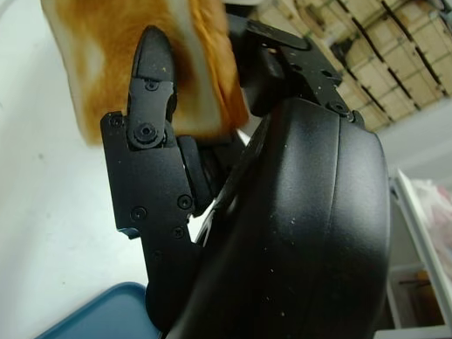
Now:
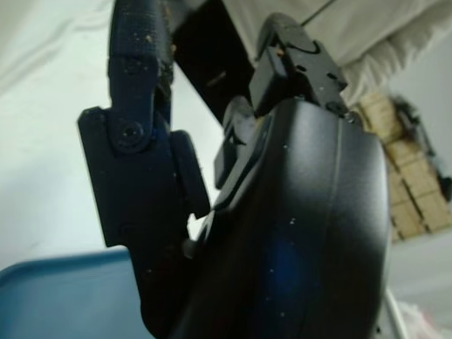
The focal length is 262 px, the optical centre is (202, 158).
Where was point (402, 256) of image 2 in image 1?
[419, 126]
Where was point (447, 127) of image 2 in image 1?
out of view
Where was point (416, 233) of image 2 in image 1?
[433, 100]
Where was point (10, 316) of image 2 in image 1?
out of view
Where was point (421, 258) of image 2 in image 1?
[438, 124]
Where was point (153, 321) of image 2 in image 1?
on the gripper
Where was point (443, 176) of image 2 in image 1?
out of view
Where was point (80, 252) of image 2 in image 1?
[36, 326]
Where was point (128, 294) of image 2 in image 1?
out of view
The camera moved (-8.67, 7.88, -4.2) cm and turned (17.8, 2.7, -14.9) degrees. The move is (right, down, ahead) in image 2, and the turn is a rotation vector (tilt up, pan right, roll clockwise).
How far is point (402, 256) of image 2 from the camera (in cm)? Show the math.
In image 1: (419, 126)
Lens distortion: small
Without the rotation = (419, 126) rotated by (-17.8, -2.7, 14.9) degrees = (398, 263)
Disparity in y = 263 − 256 = 7 px, too small to triangulate
Estimated depth ≈ 346.4 cm
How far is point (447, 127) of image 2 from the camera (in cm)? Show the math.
In image 1: out of view, so can't triangulate
Estimated depth ≈ 311.3 cm
